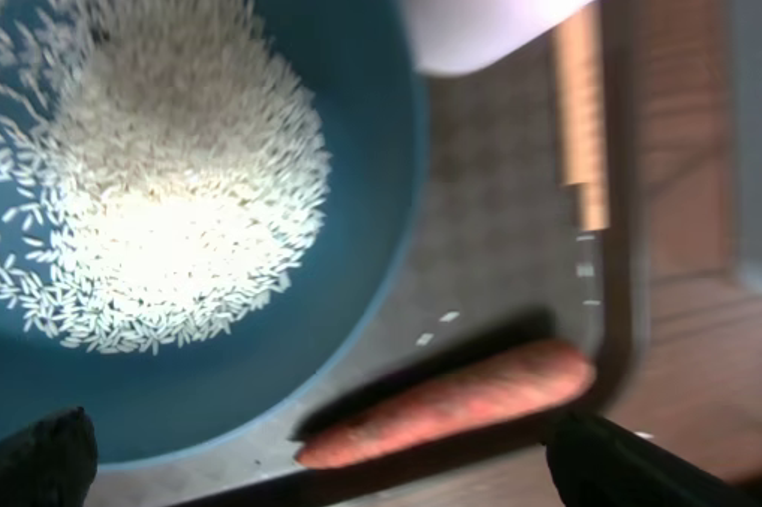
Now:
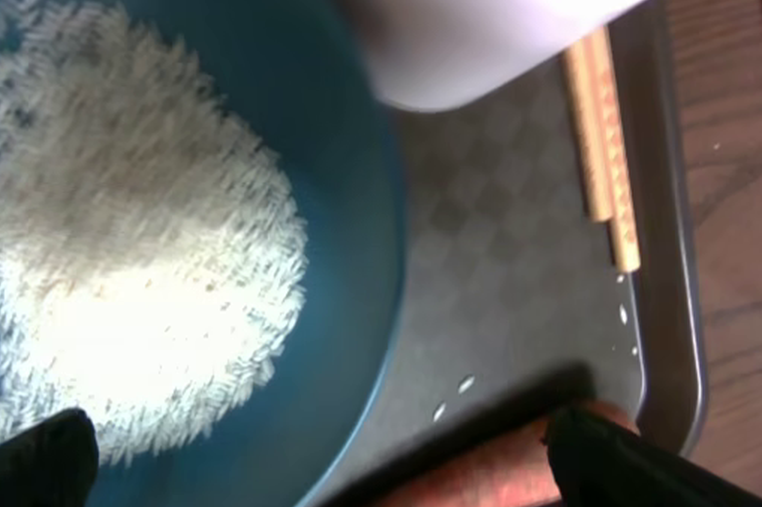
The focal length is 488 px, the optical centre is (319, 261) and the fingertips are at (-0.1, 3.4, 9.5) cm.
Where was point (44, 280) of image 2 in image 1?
[100, 180]
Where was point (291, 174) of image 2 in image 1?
[322, 112]
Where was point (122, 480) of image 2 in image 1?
[148, 365]
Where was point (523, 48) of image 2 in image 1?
[524, 19]
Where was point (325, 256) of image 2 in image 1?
[346, 185]
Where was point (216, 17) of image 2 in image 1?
out of view
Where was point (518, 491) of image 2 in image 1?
[488, 405]
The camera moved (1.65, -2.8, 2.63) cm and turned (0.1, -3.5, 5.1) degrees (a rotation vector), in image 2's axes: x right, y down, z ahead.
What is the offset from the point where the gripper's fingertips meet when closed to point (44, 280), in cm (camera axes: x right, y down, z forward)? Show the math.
In image 1: (100, 180)
Lens distortion: small
Without the rotation = (100, 180) rotated by (-0.1, 3.5, -5.1) degrees = (129, 201)
Disparity in x = 129 − 44 = 85 px
Pixels from centre = 129 − 319 = -190 px
Depth = (focal length × move right − pixels from centre × move ahead) ÷ disparity = (488 × 1.65 − (-190) × 2.63) ÷ 85 = (805.2 − (-499.7)) ÷ 85 = 1304.9 ÷ 85 = 15.4 cm
Right of the camera = (x − centre x) × depth ÷ focal length = (44 − 319) × 15.4 ÷ 488 = -8.7 cm
Down from the camera = (y − centre y) × depth ÷ focal length = (280 − 261) × 15.4 ÷ 488 = 0.6 cm
Offset = (right, down, depth) − fingertips = (-8.7, 0.6, 15.4) − (-0.1, 3.4, 9.5) = (-8.6, -2.8, 5.9) cm
Is that point where the fingertips would close? no
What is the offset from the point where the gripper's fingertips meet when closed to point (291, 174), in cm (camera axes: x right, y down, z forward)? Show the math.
In image 1: (322, 112)
Lens distortion: small
Without the rotation = (322, 112) rotated by (-0.1, 3.5, -5.1) degrees = (339, 112)
Disparity in y = 112 − 174 = -62 px
Pixels from centre = 112 − 261 = -149 px
Depth = (focal length × move down − pixels from centre × move ahead) ÷ disparity = (488 × (-2.8) − (-149) × 2.63) ÷ (-62) = (-1366.4 − (-391.87)) ÷ (-62) = -974.53 ÷ (-62) = 15.7 cm
Right of the camera = (x − centre x) × depth ÷ focal length = (291 − 319) × 15.7 ÷ 488 = -0.9 cm
Down from the camera = (y − centre y) × depth ÷ focal length = (174 − 261) × 15.7 ÷ 488 = -2.8 cm
Offset = (right, down, depth) − fingertips = (-0.9, -2.8, 15.7) − (-0.1, 3.4, 9.5) = (-0.8, -6.2, 6.2) cm
Is that point where the fingertips would close? no
